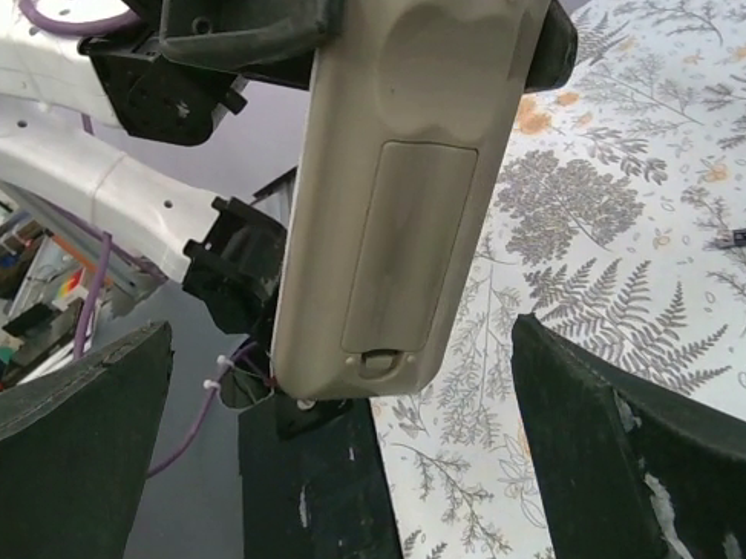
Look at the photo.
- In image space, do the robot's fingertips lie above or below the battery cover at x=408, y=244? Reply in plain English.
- The robot's fingertips appear below the battery cover at x=408, y=244 in the image.
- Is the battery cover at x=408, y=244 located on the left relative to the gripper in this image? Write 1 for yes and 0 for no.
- 0
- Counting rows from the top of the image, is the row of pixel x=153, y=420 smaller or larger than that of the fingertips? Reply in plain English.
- The row number is larger for pixel x=153, y=420.
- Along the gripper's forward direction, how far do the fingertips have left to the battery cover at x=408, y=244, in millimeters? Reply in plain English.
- Counting only the direction the gripper points, the battery cover at x=408, y=244 is ahead of the jaw tips by 10 mm.
